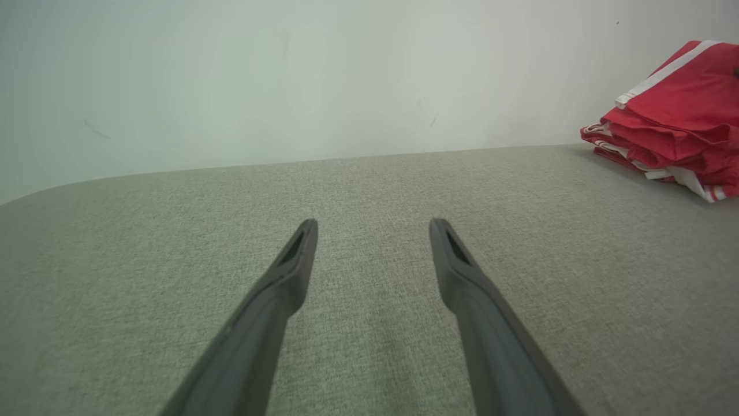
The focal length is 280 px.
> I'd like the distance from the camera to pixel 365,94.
46.7 centimeters
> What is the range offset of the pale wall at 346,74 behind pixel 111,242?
24.7 centimeters
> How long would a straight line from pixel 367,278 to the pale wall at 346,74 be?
37.0 centimeters
